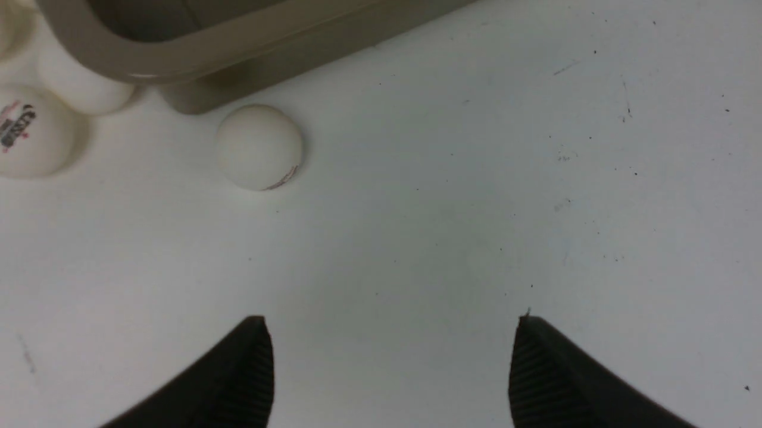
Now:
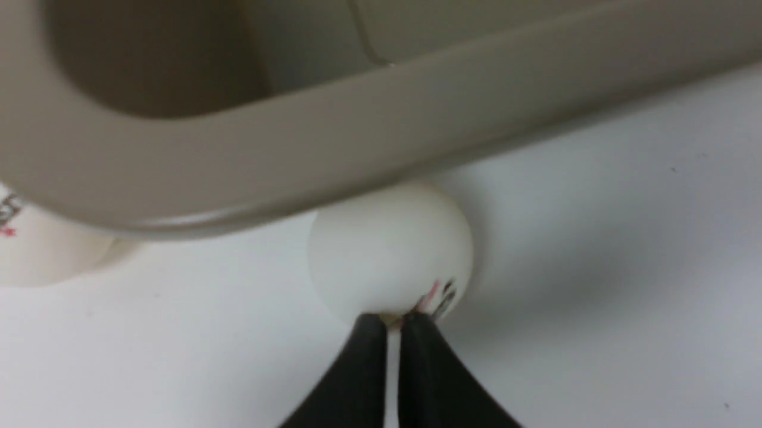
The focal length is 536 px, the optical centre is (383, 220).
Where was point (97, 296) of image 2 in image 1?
[35, 193]
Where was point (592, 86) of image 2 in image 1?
[287, 24]
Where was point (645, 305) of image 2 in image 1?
[364, 152]
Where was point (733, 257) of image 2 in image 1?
[403, 123]
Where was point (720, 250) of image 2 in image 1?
[397, 121]
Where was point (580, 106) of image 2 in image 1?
[284, 31]
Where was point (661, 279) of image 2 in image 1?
[370, 138]
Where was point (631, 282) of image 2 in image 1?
[356, 141]
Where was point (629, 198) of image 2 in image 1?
[350, 100]
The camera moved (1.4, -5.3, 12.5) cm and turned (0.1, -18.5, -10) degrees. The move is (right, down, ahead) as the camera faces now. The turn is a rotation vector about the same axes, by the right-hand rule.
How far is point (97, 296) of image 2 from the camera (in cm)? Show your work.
Match in image 1: (35, 193)
Lens distortion: small
With the camera's turn undone = (35, 193) rotated by (-0.1, 18.5, 10) degrees = (252, 159)
Disparity in x = 252 - 97 = 155 px
Pixels from centre = 252 - 383 = -131 px
Depth = (focal length · move right - pixels from centre · move ahead) / disparity = (536 · 1.4 - (-131) · 12.5) / 155 = (750.4 - (-1637.5)) / 155 = 2387.9 / 155 = 15.4 cm
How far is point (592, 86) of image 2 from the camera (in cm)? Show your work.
Match in image 1: (287, 24)
Lens distortion: small
With the camera's turn undone = (287, 24) rotated by (-0.1, 18.5, 10) degrees = (497, 26)
Disparity in x = 497 - 592 = -95 px
Pixels from centre = 497 - 383 = 114 px
Depth = (focal length · move right - pixels from centre · move ahead) / disparity = (536 · 1.4 - 114 · 12.5) / (-95) = (750.4 - 1425) / (-95) = -674.6 / (-95) = 7.1 cm
